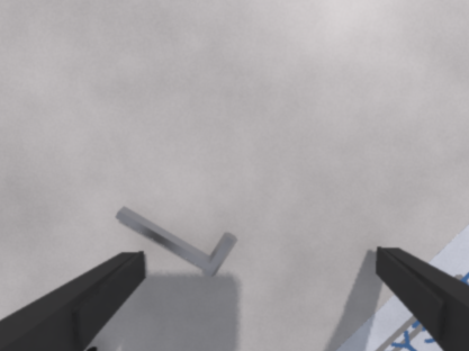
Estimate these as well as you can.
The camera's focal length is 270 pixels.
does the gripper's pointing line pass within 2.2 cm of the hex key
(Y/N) N
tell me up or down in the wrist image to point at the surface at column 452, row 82 up
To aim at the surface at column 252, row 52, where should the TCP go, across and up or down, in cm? left: 0.3 cm, then up: 8.7 cm
